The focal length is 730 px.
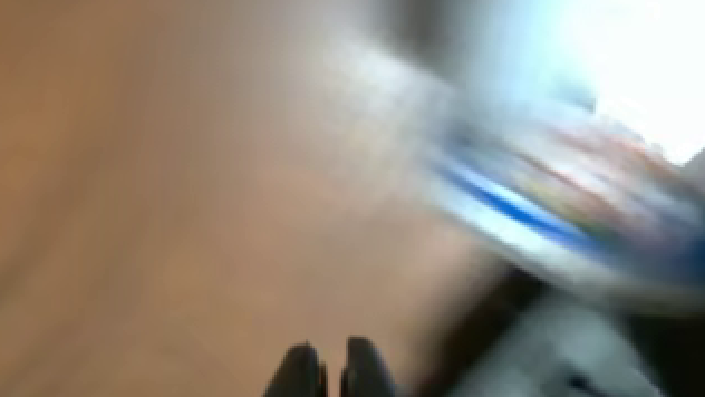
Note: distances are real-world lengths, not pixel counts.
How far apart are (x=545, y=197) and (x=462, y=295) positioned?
105 millimetres

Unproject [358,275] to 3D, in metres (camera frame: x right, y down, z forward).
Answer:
(0.002, 0.026, 0.248)

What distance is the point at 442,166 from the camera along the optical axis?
8.79 inches

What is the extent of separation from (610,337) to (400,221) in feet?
0.241

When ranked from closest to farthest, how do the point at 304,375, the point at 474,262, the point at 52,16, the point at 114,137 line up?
the point at 304,375 < the point at 52,16 < the point at 114,137 < the point at 474,262

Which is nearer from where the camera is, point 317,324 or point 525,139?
point 525,139

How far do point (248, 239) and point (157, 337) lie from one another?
58 mm

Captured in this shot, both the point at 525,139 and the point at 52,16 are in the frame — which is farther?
the point at 52,16

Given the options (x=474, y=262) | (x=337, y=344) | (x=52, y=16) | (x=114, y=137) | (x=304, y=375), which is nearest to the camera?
(x=304, y=375)

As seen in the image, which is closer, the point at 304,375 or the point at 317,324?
the point at 304,375

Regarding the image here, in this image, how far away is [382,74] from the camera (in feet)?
0.673

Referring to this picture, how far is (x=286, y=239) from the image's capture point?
239mm

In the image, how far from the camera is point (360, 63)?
0.665ft

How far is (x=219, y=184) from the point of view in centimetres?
22.7

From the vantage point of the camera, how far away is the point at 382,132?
0.709ft

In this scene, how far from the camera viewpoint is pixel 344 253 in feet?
0.795

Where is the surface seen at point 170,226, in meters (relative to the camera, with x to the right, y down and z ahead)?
(-0.060, 0.009, 0.236)

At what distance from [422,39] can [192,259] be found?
0.353 feet

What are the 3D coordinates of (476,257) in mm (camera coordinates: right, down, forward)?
(41, 19, 243)

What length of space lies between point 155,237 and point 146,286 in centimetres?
2.2

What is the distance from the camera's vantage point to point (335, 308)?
0.842 feet

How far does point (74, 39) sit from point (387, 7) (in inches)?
3.47

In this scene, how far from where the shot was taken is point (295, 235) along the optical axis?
0.238 meters
